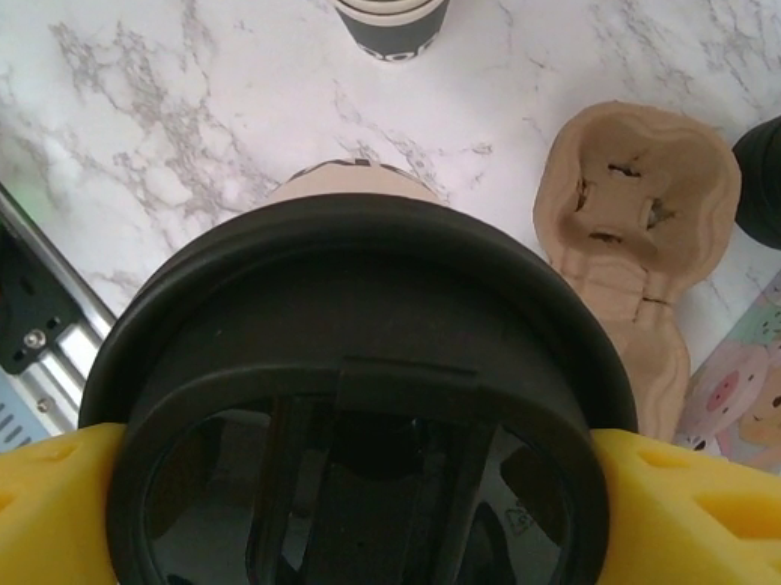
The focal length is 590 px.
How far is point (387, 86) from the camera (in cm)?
42.2
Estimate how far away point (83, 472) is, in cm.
7.6
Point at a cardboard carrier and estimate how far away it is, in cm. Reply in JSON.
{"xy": [640, 209], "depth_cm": 37.8}
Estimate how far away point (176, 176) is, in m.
0.437
